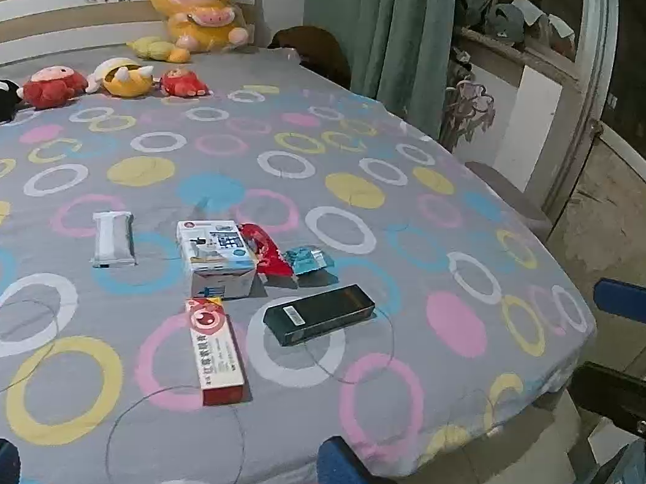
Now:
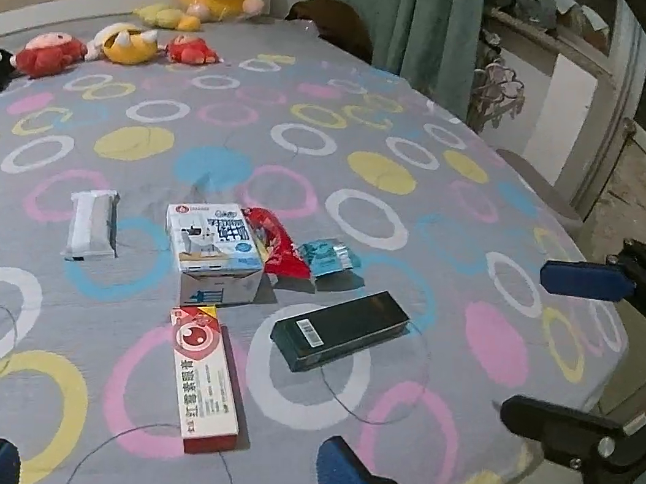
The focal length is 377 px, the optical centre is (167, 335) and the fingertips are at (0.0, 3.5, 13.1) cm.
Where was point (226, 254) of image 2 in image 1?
[226, 258]
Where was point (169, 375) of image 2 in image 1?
[187, 349]
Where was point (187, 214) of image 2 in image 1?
[193, 228]
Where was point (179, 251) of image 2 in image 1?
[189, 256]
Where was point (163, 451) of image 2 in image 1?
[186, 405]
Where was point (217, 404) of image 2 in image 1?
[227, 364]
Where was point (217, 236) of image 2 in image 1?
[218, 245]
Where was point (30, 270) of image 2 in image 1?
[64, 275]
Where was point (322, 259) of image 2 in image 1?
[301, 261]
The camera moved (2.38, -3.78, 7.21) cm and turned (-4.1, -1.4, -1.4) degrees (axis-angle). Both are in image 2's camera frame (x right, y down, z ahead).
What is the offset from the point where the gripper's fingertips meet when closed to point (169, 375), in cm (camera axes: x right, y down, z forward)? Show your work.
Match in image 1: (187, 349)
Lens distortion: small
Without the rotation = (187, 349) rotated by (4.1, 1.4, 1.4) degrees = (196, 323)
Shift in y = 323 - 375 = -52 px
Pixels from centre = 323 - 335 = -12 px
Depth = (focal length · move down - pixels from centre · move ahead) / shift = (377 · (-3.78) - (-12) · 7.21) / (-52) = (-1425.06 - (-86.52)) / (-52) = -1338.54 / (-52) = 25.7 cm
Right of the camera = (x - centre x) · depth / focal length = (169 - 167) · 25.7 / 377 = 0.1 cm
Down from the camera = (y - centre y) · depth / focal length = (375 - 335) · 25.7 / 377 = 2.7 cm
From the fingertips = (right, down, depth) - fingertips = (0.1, 2.7, 25.7) - (0.0, 3.5, 13.1) = (0.1, -0.8, 12.6) cm
Would the fingertips close on that exact spot? no
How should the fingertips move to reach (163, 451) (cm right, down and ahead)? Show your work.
Match in image 1: (186, 405)
Lens distortion: small
Without the rotation = (186, 405) rotated by (4.1, 1.4, 1.4) degrees = (194, 378)
Shift in y = 378 - 451 = -73 px
Pixels from centre = 378 - 335 = 43 px
Depth = (focal length · move down - pixels from centre · move ahead) / shift = (377 · (-3.78) - 43 · 7.21) / (-73) = (-1425.06 - 310.03) / (-73) = -1735.09 / (-73) = 23.8 cm
Right of the camera ≈ -0.2 cm
Down from the camera ≈ 7.6 cm
From the fingertips = (right, down, depth) - fingertips = (-0.2, 7.6, 23.8) - (0.0, 3.5, 13.1) = (-0.2, 4.1, 10.7) cm
Would the fingertips close on that exact spot? no
